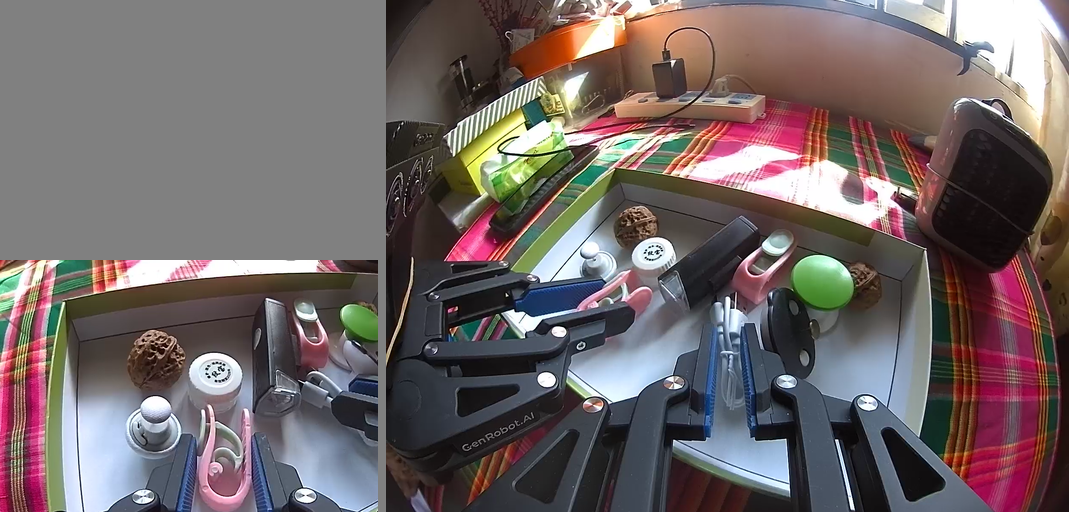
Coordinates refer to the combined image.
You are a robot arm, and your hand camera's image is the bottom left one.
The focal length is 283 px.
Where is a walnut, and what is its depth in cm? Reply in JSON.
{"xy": [156, 359], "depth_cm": 13.4}
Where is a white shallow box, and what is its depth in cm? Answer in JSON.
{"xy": [70, 379], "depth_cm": 13.6}
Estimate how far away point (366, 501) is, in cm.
12.2
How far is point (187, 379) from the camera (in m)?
0.16
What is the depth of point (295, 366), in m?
0.14
